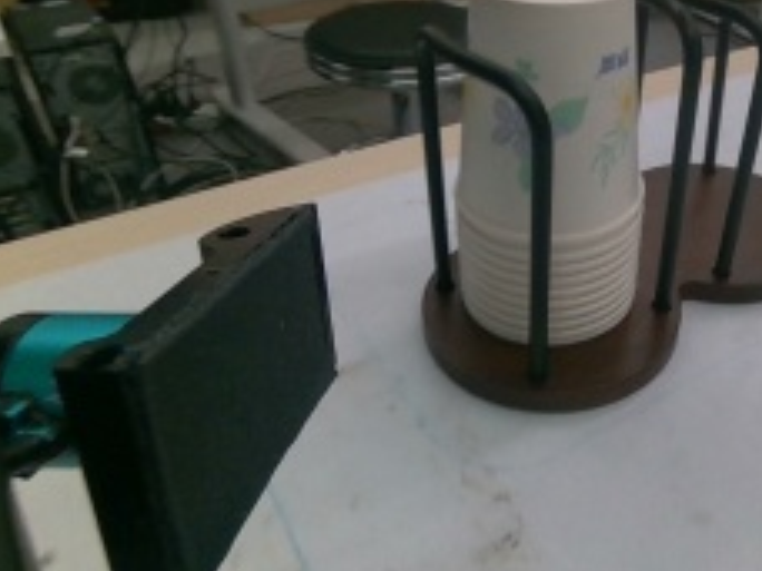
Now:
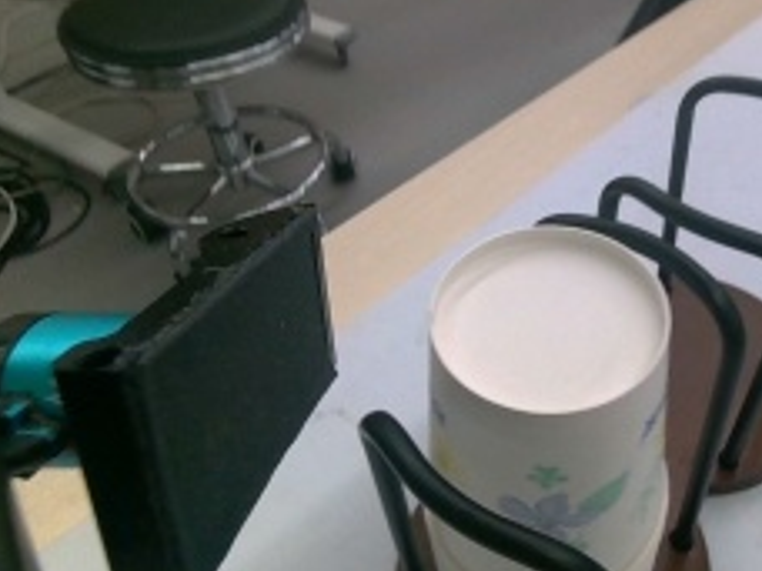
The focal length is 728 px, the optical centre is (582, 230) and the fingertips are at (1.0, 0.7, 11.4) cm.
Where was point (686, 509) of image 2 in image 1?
[662, 272]
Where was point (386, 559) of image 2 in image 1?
[427, 282]
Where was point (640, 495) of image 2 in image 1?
[600, 148]
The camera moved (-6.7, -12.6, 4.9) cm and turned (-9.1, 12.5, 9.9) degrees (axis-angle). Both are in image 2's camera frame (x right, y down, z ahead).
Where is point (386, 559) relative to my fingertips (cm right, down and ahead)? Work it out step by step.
Same point in image 1: (427, 282)
Lens distortion: small
Corrected for the turn = (427, 282) rotated by (9.1, -12.5, -9.9) degrees = (253, 208)
Disparity in y = 208 − 559 = -351 px
Pixels from centre = 208 − 230 = -22 px
Depth = (focal length × move down − pixels from centre × move ahead) ÷ disparity = (728 × (-12.6) − (-22) × 4.9) ÷ (-351) = (-9172.8 − (-107.8)) ÷ (-351) = -9065 ÷ (-351) = 25.8 cm
Right of the camera ≈ -7.0 cm
Down from the camera ≈ 11.8 cm
From the fingertips = (right, down, depth) − fingertips = (-7.0, 11.8, 25.8) − (1.0, 0.7, 11.4) = (-8.0, 11.1, 14.4) cm
Between the fingers? no
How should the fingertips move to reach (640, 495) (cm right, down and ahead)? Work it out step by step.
Same point in image 1: (600, 148)
Lens distortion: small
Corrected for the turn = (600, 148) rotated by (9.1, -12.5, -9.9) degrees = (412, 37)
Disparity in y = 37 − 495 = -458 px
Pixels from centre = 37 − 230 = -193 px
Depth = (focal length × move down − pixels from centre × move ahead) ÷ disparity = (728 × (-12.6) − (-193) × 4.9) ÷ (-458) = (-9172.8 − (-945.7)) ÷ (-458) = -8227.1 ÷ (-458) = 18.0 cm
Right of the camera = (x − centre x) × depth ÷ focal length = (640 − 582) × 18.0 ÷ 728 = 1.4 cm
Down from the camera = (y − centre y) × depth ÷ focal length = (495 − 230) × 18.0 ÷ 728 = 6.6 cm
From the fingertips = (right, down, depth) − fingertips = (1.4, 6.6, 18.0) − (1.0, 0.7, 11.4) = (0.4, 5.9, 6.6) cm
Between the fingers? no
